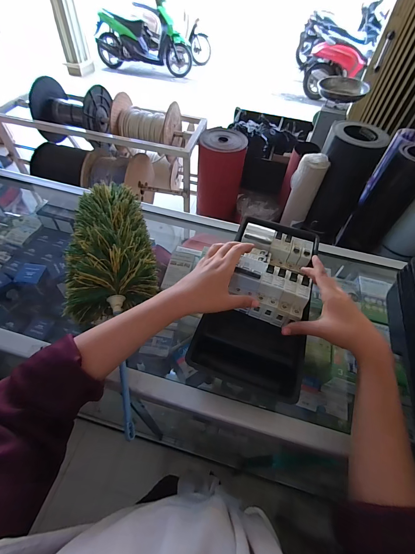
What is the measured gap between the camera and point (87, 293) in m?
0.403

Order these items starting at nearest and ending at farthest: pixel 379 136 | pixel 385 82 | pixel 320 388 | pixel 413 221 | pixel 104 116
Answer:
pixel 320 388, pixel 379 136, pixel 413 221, pixel 104 116, pixel 385 82

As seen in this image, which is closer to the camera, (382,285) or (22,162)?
(382,285)

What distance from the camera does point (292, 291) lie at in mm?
370

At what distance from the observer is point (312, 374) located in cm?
50.4

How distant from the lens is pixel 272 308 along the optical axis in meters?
0.381

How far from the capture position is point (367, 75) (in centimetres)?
167.0

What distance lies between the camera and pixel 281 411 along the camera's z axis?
1.635ft

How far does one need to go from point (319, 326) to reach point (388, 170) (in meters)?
1.112

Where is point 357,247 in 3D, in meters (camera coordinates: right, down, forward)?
(0.794, -0.157, 1.381)

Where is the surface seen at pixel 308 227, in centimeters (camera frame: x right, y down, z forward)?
(51.5, -25.1, 133.3)

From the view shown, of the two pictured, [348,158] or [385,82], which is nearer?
[348,158]

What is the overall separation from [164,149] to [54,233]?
77.8 cm

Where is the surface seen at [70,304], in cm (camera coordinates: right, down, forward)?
(-21.1, 4.2, 40.2)

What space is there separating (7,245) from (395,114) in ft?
7.951

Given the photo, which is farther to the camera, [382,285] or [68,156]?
[68,156]

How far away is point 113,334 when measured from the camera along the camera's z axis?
296 mm

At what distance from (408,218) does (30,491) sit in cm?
152.9

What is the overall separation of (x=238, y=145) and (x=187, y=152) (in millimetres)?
282

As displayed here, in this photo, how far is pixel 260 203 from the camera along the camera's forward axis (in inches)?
60.43

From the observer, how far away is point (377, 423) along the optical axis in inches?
11.17

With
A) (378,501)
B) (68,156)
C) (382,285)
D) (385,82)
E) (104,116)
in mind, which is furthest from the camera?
(385,82)

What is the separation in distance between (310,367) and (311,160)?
93.6 cm
